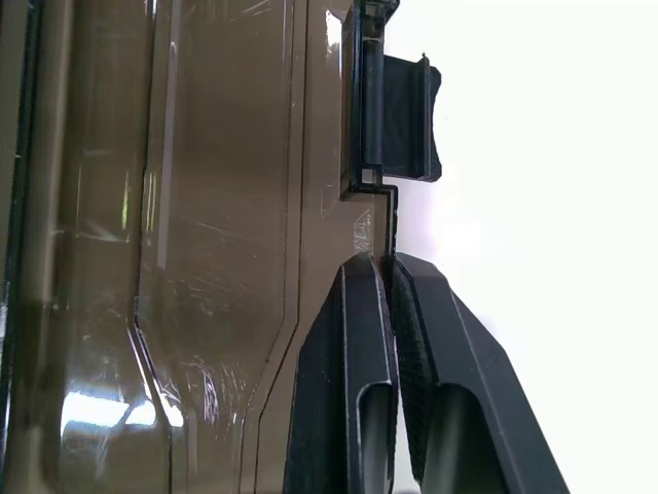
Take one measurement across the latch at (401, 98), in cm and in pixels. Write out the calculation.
Actual span ≈ 2.5 cm
Edges: (343, 98), (435, 98)
Span in pixels = 435 - 343 = 92 px
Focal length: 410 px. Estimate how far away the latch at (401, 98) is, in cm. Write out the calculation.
Distance = focal length × actual span / span in pixels = 410 × 2.5 / 92 = 11.1 cm
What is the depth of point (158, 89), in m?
0.109
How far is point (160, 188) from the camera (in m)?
0.107
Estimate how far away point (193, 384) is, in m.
0.106
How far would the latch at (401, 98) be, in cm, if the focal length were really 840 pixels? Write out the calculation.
Distance = focal length × actual span / span in pixels = 840 × 2.5 / 92 = 22.8 cm
